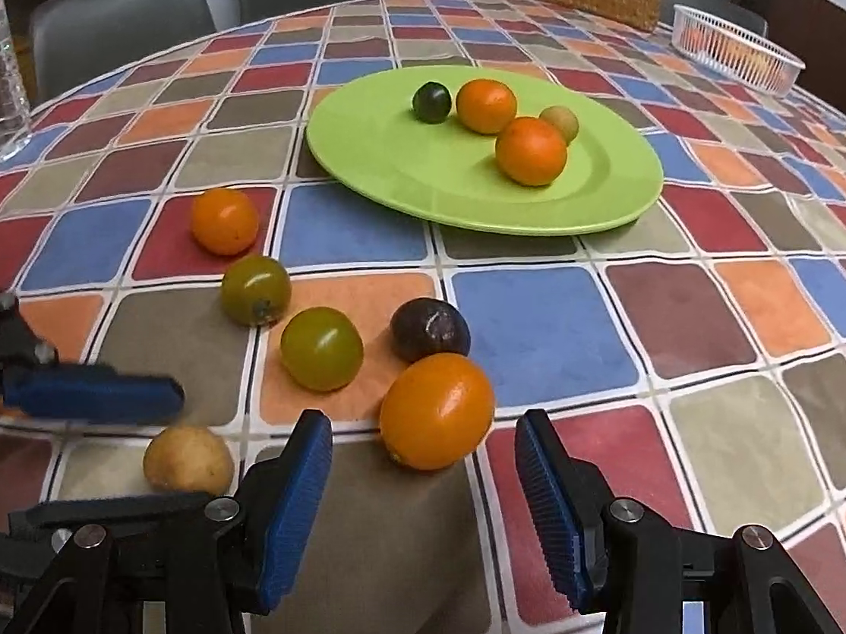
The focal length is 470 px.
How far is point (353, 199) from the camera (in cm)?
23.9
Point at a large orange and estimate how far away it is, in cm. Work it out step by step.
Location: (439, 406)
Endpoints: (385, 444), (487, 379)
Size in the image = √((487 − 385)² + (444 − 379)²) = 121 px
Actual size ≈ 3.5 cm
Depth = focal length × actual size ÷ size in the image = 470 × 3.5 ÷ 121 = 13.6 cm
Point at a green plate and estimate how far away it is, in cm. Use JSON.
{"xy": [439, 173], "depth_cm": 25.2}
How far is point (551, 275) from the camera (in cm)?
20.7
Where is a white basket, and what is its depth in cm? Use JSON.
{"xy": [709, 39], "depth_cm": 58.2}
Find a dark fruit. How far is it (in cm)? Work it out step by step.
Location: (426, 327)
Endpoints: (391, 333), (466, 323)
Size in the image = √((466 − 391)² + (333 − 323)²) = 76 px
Actual size ≈ 2.6 cm
Depth = focal length × actual size ÷ size in the image = 470 × 2.6 ÷ 76 = 16.1 cm
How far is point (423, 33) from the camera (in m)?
0.495
